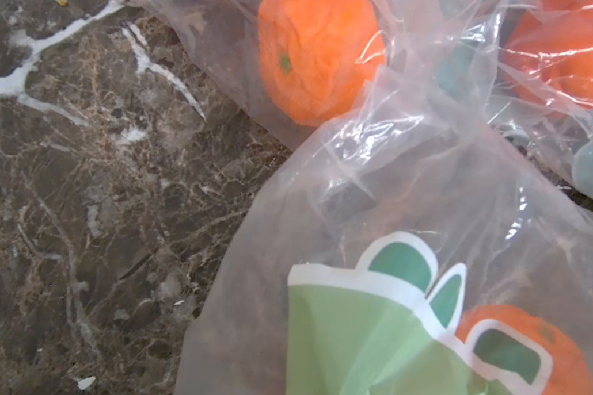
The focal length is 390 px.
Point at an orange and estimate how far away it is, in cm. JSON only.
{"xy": [322, 48], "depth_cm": 17.2}
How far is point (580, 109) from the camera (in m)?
0.225
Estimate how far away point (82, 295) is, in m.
0.184
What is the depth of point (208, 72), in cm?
22.4
